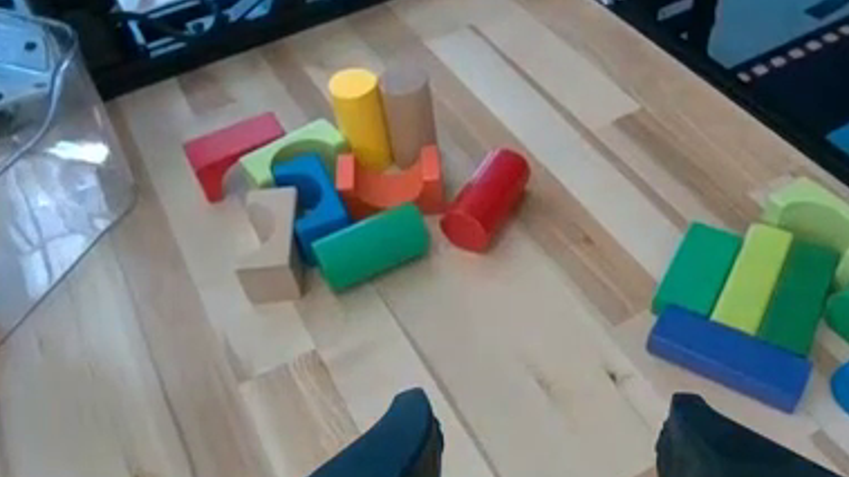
Width-wise, the green cylinder @ (x=375, y=245) comes in at 30 millimeters.
The overall length of the green cylinder @ (x=375, y=245) works out to 60 millimeters.
From the red cylinder @ (x=484, y=202) to the green cylinder @ (x=375, y=245) it is 66 millimeters.
